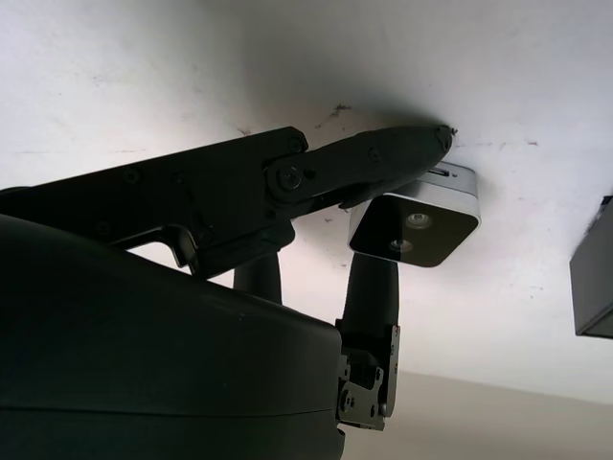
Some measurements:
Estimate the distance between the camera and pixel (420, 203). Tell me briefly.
Estimated at 11.9cm.
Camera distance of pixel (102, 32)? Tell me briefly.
11.9cm.
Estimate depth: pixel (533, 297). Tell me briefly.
About 23.8cm.
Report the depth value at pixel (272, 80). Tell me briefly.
Roughly 12.4cm.
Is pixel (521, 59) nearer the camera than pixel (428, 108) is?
Yes.
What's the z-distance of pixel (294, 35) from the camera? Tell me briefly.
About 10.7cm from the camera.
